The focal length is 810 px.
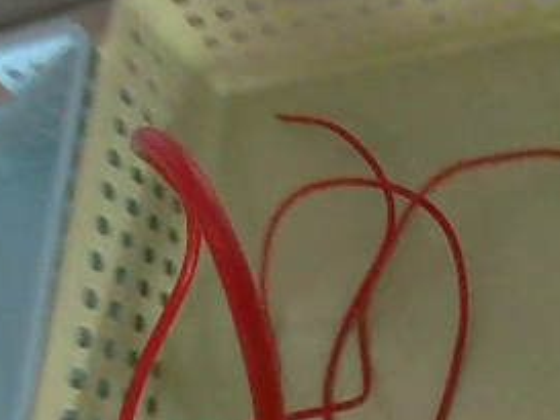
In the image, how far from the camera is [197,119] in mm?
389

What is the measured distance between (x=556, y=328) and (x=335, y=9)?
0.160m

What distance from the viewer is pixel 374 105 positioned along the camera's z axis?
368 millimetres

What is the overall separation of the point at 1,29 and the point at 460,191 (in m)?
0.358

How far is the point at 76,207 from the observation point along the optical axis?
0.303m

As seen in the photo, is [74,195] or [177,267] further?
[177,267]

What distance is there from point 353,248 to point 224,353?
0.071 meters

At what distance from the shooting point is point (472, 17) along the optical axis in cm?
34.4

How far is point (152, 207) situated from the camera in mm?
345

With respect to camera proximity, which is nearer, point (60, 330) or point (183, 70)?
point (60, 330)

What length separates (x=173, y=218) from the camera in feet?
1.180

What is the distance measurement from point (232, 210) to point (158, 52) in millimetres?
80

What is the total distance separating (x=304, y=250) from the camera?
35.1 cm

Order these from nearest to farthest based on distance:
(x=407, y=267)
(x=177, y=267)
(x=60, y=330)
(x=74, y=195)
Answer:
(x=60, y=330) → (x=74, y=195) → (x=407, y=267) → (x=177, y=267)

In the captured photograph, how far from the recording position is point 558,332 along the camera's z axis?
0.967 ft

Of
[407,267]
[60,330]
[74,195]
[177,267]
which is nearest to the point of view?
[60,330]

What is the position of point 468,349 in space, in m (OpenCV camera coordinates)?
(0.071, 0.052, 0.305)

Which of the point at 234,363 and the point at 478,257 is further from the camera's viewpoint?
the point at 234,363

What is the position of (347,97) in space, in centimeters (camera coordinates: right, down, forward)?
(3.1, -5.3, 37.6)

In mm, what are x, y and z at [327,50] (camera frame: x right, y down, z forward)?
(22, -74, 373)

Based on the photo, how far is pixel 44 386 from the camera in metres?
0.275

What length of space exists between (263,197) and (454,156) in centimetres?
8.8

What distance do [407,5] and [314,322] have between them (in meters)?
0.140
